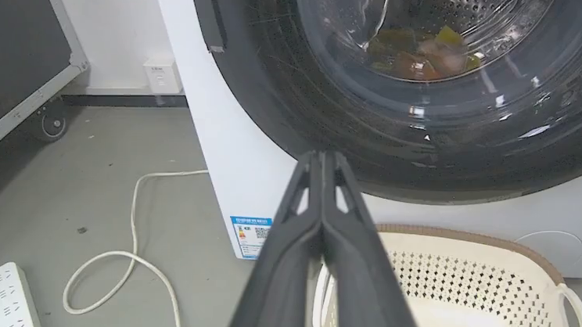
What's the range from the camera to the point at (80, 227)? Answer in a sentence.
The point at (80, 227) has a depth from the camera of 87.4 centimeters.
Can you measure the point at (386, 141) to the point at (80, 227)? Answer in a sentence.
The distance of the point at (386, 141) from the point at (80, 227) is about 72.9 centimeters.
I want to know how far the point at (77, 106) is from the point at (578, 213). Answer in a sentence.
The Euclidean distance from the point at (77, 106) to the point at (578, 213) measures 139.5 centimeters.
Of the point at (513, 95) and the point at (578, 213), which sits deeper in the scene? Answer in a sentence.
When the point at (513, 95) and the point at (578, 213) are compared by camera distance, the farther is the point at (578, 213).
